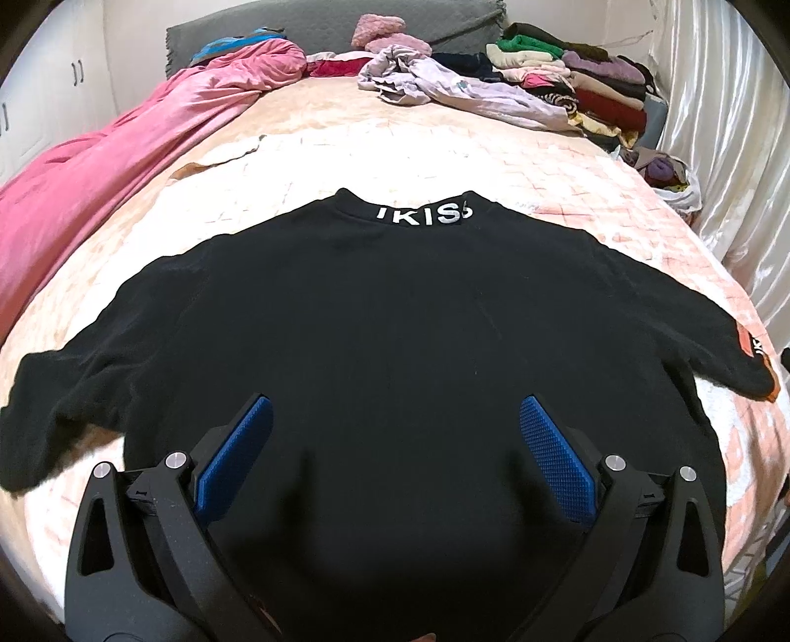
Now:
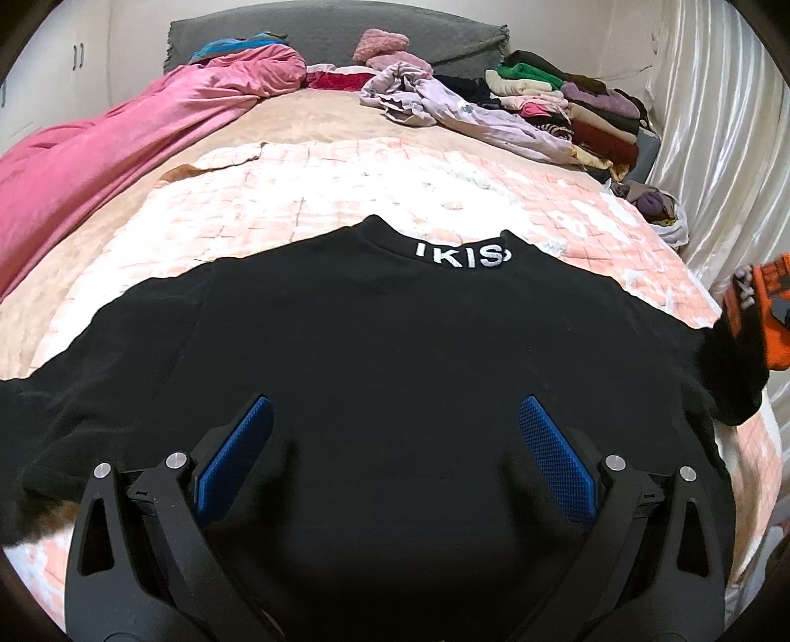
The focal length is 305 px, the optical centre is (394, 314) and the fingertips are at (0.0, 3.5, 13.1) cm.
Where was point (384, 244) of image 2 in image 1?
[351, 211]
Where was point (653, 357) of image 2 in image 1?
[625, 306]
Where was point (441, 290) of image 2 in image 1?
[404, 248]
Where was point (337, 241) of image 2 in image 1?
[312, 213]
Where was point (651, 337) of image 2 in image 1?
[624, 287]
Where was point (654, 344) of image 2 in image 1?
[626, 294]
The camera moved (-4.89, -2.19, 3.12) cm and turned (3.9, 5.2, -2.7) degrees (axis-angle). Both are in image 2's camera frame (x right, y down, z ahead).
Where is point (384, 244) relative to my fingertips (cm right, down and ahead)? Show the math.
In image 1: (351, 211)
Lens distortion: small
With the camera's turn undone = (351, 211) rotated by (-3.9, -5.2, 2.7) degrees = (328, 230)
Disparity in x = 328 - 384 = -56 px
Pixels from centre = 328 - 394 = -66 px
Depth = (focal length * move right - pixels from centre * move ahead) / disparity = (305 * (-4.89) - (-66) * 3.12) / (-56) = (-1491.45 - (-205.92)) / (-56) = -1285.53 / (-56) = 23.0 cm
Right of the camera ≈ -0.7 cm
Down from the camera ≈ -5.4 cm
Offset = (right, down, depth) - fingertips = (-0.7, -5.4, 23.0) - (0.0, 3.5, 13.1) = (-0.7, -8.9, 9.9) cm
Between the fingers? no
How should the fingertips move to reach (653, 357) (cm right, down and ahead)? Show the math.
In image 1: (625, 306)
Lens distortion: too large to triangulate
Estimated depth ≈ 19.2 cm
Right of the camera ≈ 22.7 cm
Down from the camera ≈ 3.7 cm
Offset = (right, down, depth) - fingertips = (22.7, 3.7, 19.2) - (0.0, 3.5, 13.1) = (22.7, 0.2, 6.1) cm
Between the fingers? no
